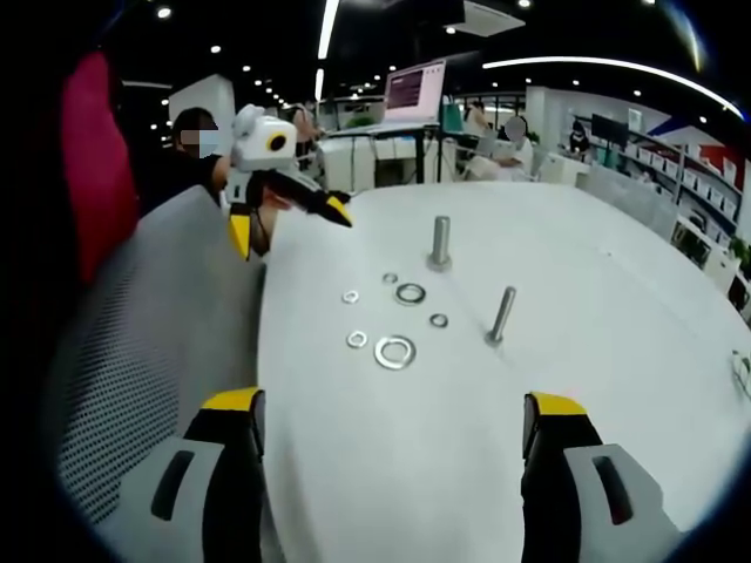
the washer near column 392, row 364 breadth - 4 centimeters
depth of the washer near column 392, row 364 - 20 centimeters
